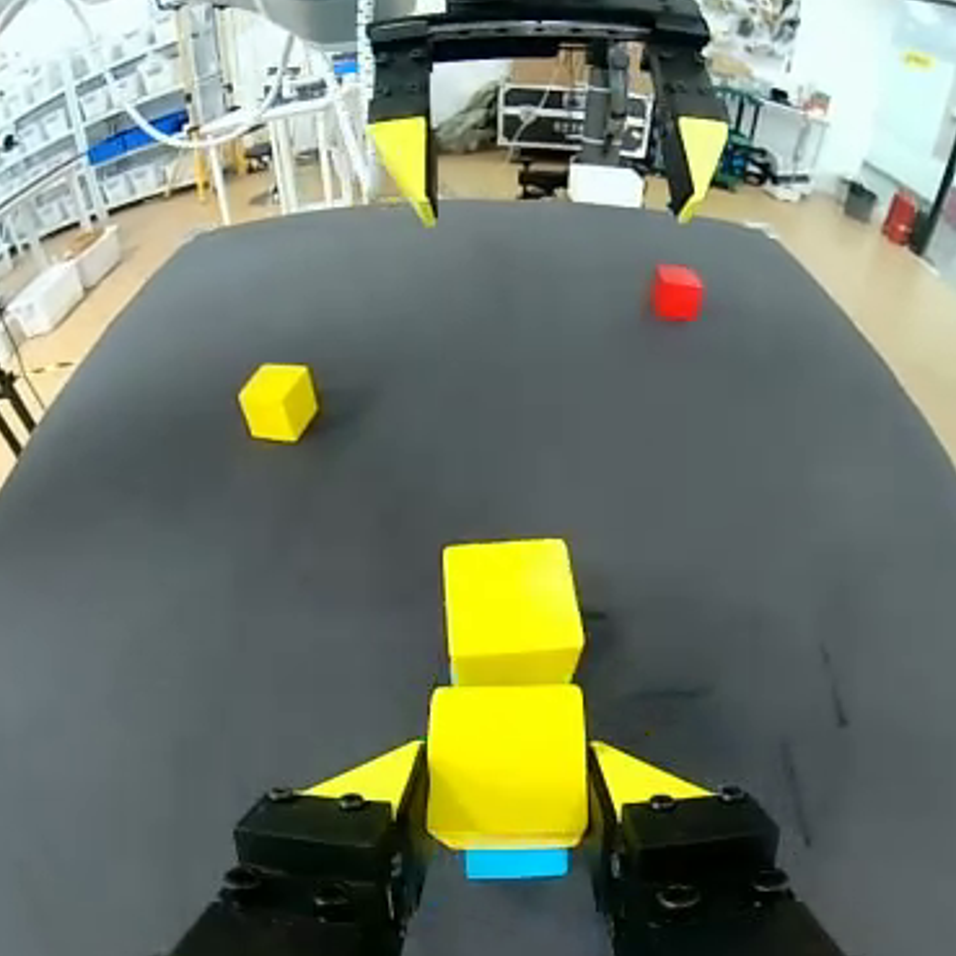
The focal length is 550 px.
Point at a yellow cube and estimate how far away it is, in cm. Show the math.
Pixel: (514, 610)
Endpoints: (509, 541), (518, 683)
Span in the image = sqrt((518 - 509)^2 + (683 - 541)^2) = 142 px
Actual span: about 3.4 cm
Depth = focal length * actual span / span in the image = 550 * 3.4 / 142 = 13.2 cm
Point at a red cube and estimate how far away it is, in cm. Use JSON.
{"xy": [680, 291], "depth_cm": 35.2}
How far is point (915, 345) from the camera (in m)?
1.959
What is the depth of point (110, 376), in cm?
31.5
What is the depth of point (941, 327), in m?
2.155
